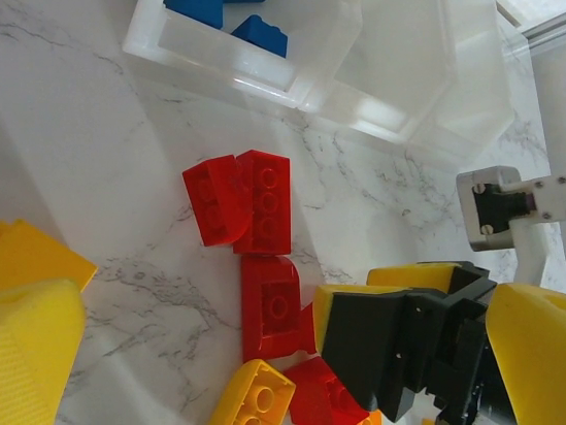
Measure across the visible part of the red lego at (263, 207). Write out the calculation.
Physical size ≈ 6.4 cm
Edges: (262, 254), (266, 154)
Size in pixels = √((266 − 262)² + (254 − 154)²) = 100 px
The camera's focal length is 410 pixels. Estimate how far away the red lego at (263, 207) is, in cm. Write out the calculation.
Distance from the camera = focal length × physical size ÷ size in pixels = 410 × 6.4 ÷ 100 = 26.2 cm
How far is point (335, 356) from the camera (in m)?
0.20
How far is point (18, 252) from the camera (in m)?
0.16
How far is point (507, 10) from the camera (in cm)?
72.1
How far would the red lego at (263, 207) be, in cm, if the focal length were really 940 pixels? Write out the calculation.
Distance from the camera = focal length × physical size ÷ size in pixels = 940 × 6.4 ÷ 100 = 60.2 cm
